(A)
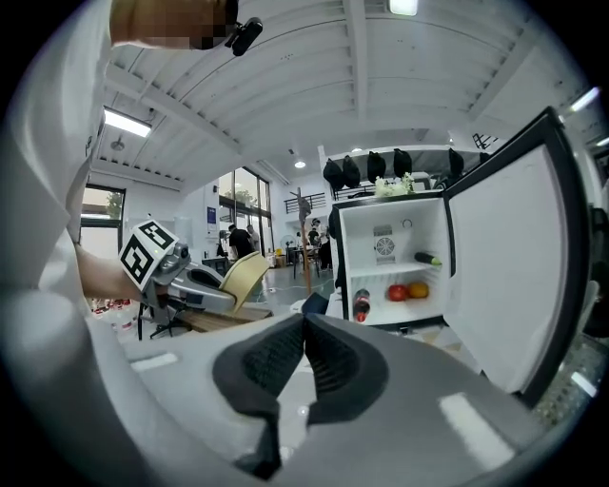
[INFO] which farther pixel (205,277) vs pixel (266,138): Pixel (266,138)
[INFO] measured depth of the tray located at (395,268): 50.0cm
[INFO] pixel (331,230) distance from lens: 108.6cm
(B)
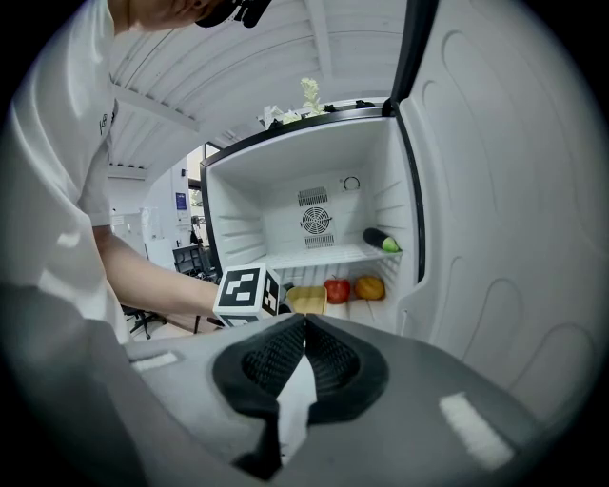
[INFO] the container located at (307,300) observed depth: 41.5cm
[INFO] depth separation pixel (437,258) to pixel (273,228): 33.7cm
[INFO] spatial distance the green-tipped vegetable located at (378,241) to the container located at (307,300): 26.7cm
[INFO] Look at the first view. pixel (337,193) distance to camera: 119.5cm
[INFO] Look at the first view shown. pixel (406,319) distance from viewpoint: 41.1cm
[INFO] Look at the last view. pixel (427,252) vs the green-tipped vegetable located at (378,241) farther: The green-tipped vegetable located at (378,241)
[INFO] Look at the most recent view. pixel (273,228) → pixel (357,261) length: 28.9cm
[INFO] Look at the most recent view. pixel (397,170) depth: 20.3cm
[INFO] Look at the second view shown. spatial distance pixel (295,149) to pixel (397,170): 19.2cm
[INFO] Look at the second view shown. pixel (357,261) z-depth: 43.3cm
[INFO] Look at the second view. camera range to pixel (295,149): 25.2cm
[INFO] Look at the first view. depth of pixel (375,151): 101.1cm
